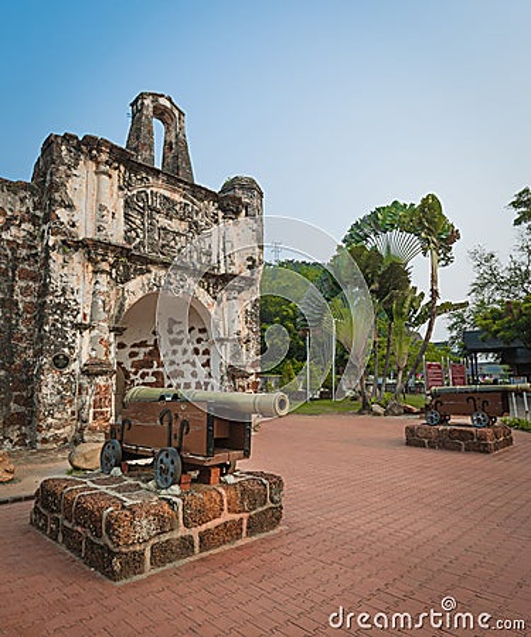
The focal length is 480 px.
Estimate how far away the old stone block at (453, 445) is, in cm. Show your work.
Endpoints: (439, 443), (465, 446)
Physical size ≈ 49.1 cm
Size in the image = sqrt((465 - 439)^2 + (446 - 443)^2) = 26 px
Distance from the camera = focal length * physical size / size in the image = 480 * 49.1 / 26 = 906.5 cm
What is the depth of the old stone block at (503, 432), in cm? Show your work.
Endpoints: (492, 431), (512, 431)
Physical size ≈ 36.8 cm
Size in the image = 512 - 492 = 20 px
Distance from the camera = focal length * physical size / size in the image = 480 * 36.8 / 20 = 883.2 cm
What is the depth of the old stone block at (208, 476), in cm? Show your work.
Endpoints: (197, 475), (220, 475)
Physical size ≈ 19.5 cm
Size in the image = 220 - 197 = 23 px
Distance from the camera = focal length * physical size / size in the image = 480 * 19.5 / 23 = 407.0 cm
